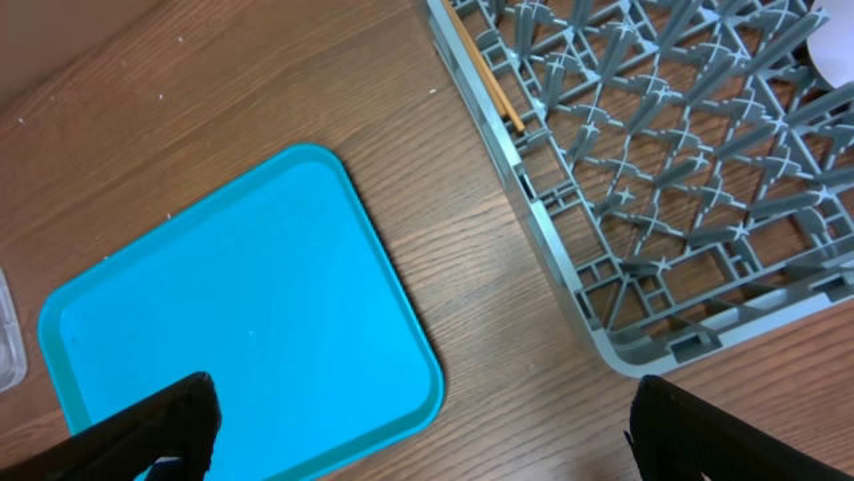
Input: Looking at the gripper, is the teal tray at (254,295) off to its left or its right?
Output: Left.
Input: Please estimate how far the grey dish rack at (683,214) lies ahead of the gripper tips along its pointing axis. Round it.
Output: ~0.27 m.
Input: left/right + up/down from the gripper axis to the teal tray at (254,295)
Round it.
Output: 0.18 m to the left / 0.17 m down.
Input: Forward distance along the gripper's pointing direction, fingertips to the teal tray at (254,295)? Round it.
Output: ~0.31 m.
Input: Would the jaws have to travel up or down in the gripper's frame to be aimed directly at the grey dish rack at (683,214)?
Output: Down.
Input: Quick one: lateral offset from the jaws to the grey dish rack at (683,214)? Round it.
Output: 0.22 m to the right.
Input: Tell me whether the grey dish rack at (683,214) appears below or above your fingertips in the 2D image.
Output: Above.
